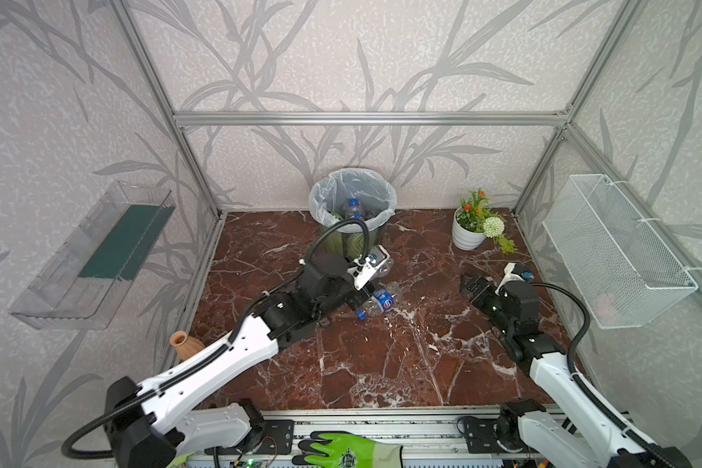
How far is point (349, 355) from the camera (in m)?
0.882
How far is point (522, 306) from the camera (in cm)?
61.3
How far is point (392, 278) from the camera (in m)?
1.043
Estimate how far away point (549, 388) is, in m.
0.545
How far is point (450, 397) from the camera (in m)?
0.808
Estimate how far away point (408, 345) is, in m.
0.897
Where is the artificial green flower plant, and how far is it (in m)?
(475, 212), 1.009 m
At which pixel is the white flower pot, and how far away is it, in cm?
(466, 239), 105.3 cm
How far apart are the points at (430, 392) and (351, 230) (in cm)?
46.5
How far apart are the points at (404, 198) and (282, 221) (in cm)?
47.6
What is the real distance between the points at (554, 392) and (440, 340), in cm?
38.6
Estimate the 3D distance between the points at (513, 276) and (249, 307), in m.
0.582
